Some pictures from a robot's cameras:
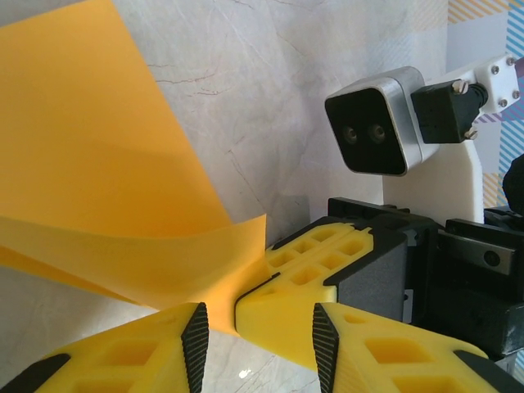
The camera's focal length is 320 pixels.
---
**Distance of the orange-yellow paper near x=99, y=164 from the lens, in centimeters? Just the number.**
9.3

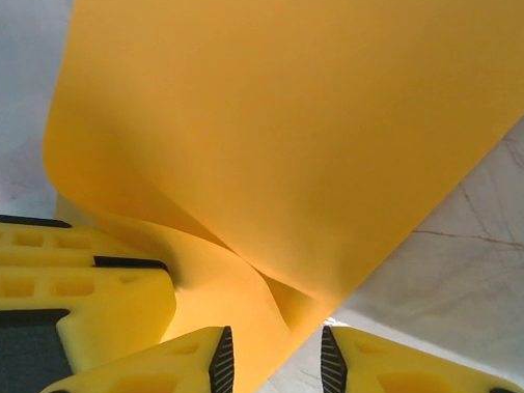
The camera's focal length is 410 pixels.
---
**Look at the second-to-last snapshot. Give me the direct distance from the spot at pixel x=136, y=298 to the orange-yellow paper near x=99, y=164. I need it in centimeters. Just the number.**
4.3

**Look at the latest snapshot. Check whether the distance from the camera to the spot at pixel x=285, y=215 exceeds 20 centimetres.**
No

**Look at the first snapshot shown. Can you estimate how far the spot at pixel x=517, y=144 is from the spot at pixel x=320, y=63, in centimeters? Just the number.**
49.4

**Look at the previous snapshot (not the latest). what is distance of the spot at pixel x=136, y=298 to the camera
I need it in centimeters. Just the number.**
10.2

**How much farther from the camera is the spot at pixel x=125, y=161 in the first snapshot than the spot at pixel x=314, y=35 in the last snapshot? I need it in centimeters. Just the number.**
2.4

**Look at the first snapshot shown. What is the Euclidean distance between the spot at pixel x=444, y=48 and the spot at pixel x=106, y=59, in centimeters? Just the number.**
55.2

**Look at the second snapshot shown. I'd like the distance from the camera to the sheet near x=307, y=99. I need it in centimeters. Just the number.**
8.2

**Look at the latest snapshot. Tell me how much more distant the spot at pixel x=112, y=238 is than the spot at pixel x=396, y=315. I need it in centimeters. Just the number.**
3.8

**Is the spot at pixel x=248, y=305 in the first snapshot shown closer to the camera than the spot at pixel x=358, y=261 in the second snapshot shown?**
No

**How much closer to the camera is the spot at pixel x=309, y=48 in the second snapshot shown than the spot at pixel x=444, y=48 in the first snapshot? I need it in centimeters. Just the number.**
41.4

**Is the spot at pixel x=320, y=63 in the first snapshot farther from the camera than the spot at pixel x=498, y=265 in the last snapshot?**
Yes

